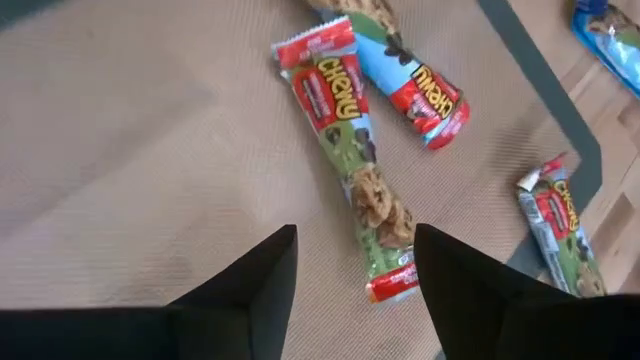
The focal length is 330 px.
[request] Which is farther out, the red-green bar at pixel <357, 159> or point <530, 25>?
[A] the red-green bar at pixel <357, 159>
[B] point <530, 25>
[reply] B
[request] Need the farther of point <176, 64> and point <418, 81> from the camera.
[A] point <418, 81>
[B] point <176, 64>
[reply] A
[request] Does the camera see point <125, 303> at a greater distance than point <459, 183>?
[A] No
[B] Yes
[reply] A
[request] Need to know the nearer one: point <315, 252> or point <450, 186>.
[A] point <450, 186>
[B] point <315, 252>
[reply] B
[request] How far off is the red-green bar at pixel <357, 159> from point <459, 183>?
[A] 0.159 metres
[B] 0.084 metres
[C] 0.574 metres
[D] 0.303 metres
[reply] B
